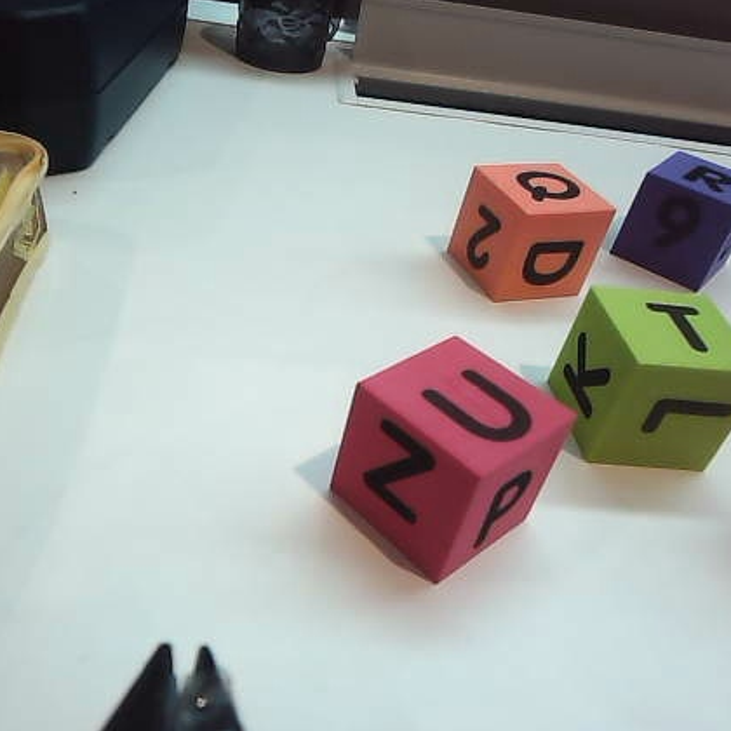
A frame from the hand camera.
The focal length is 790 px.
Question: If the image were flipped top to bottom before planning, on which side, left or right, would the purple block @ column 693, row 206 appear? Format: JSON
Answer: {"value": "right"}

Question: If the gripper sweeps from the far left of the camera view to the far right, does it pass the purple block @ column 693, row 206 after or before passing its current position? Format: JSON
Answer: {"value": "after"}

Question: Scanning the photo from top to bottom, do you reach the magenta block @ column 449, row 444 before the purple block @ column 693, row 206? Format: JSON
Answer: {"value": "no"}

